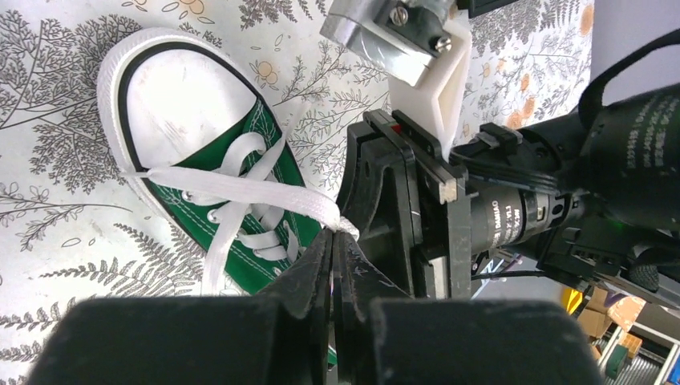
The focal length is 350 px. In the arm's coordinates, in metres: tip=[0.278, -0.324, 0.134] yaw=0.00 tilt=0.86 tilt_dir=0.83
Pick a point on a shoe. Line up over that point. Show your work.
Shoe: at (201, 152)
Spot straight below the gripper: (267, 203)
Error right in the picture: about -0.032 m
Error up in the picture: about 0.031 m
Picture right, in the arm's axes = (cos(yaw), sin(yaw)) = (cos(0.00), sin(0.00)) = (1.000, 0.000)
Picture up, in the arm's axes = (-sin(yaw), cos(yaw)) = (0.000, 1.000)
Move = error right * picture right + error up * picture up = -0.032 * (1.000, 0.000) + 0.031 * (0.000, 1.000) = (-0.032, 0.031) m
Target = tip + move = (0.278, -0.324) + (-0.032, 0.031) = (0.246, -0.293) m
Distance to move = sqrt((-0.032)^2 + 0.031^2) = 0.045 m
Lined up before the move (within 0.02 m)? 0.045 >= 0.02, so no
